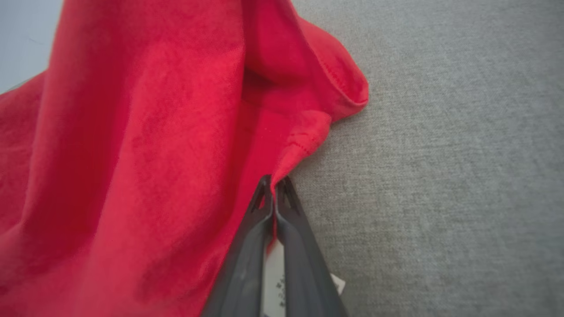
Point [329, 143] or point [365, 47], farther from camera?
point [365, 47]
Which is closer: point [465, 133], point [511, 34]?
point [465, 133]
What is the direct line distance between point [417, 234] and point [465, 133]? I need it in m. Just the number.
0.052
